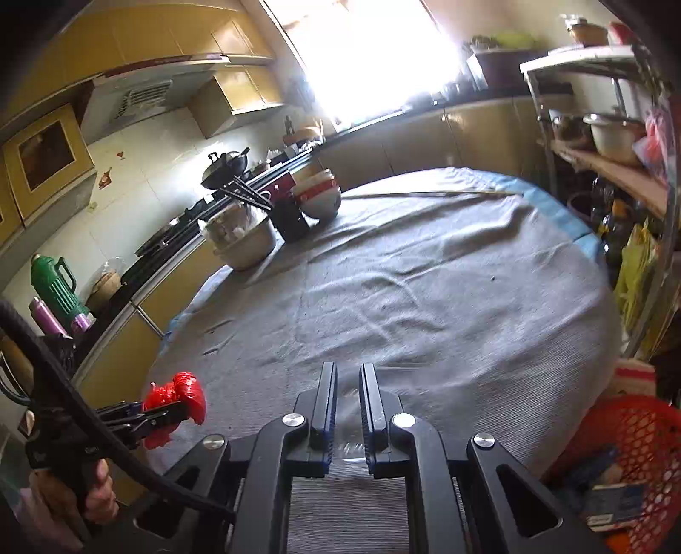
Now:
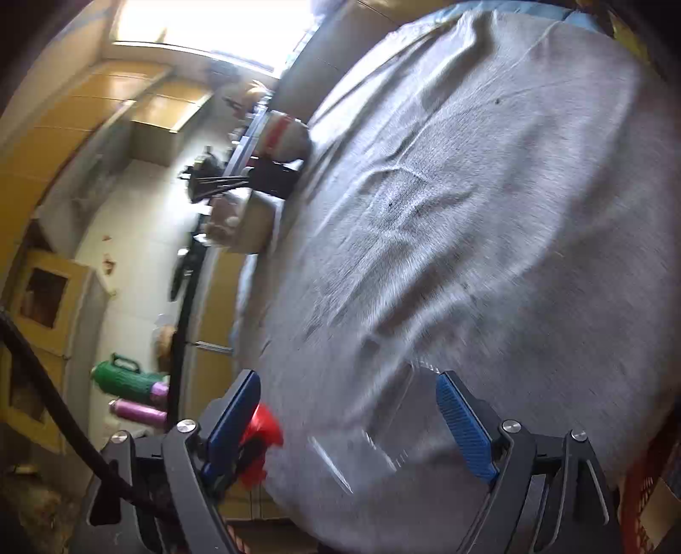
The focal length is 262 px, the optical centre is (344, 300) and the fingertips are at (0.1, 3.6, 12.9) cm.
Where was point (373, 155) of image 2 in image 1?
[387, 263]
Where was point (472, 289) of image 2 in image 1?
[418, 385]
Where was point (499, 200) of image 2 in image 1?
[459, 342]
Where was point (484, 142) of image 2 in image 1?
[469, 301]
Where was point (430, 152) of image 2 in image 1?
[430, 287]
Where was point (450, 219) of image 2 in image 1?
[423, 338]
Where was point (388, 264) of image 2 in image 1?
[364, 346]
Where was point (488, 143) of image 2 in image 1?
[471, 303]
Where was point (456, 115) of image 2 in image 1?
[462, 272]
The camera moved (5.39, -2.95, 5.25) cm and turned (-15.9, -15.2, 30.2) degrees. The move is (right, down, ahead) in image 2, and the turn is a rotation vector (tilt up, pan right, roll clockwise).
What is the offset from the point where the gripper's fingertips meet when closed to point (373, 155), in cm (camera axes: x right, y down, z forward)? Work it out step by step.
In image 1: (387, 263)
Lens distortion: too large to triangulate
Estimated depth ≈ 25.3 cm
Right of the camera ≈ 3.2 cm
Down from the camera ≈ -15.8 cm
Offset = (right, down, depth) − fingertips = (3.2, -15.8, 25.3) − (0.1, 3.6, 12.9) = (3.1, -19.4, 12.4) cm
Would closing now pinch that exact spot? no
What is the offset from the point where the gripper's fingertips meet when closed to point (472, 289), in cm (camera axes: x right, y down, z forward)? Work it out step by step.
In image 1: (418, 385)
Lens distortion: too large to triangulate
Estimated depth ≈ 12.5 cm
Right of the camera ≈ 6.6 cm
Down from the camera ≈ -0.5 cm
Offset = (right, down, depth) − fingertips = (6.6, -0.5, 12.5) − (0.1, 3.6, 12.9) = (6.5, -4.1, -0.4) cm
Would closing now pinch that exact spot? no
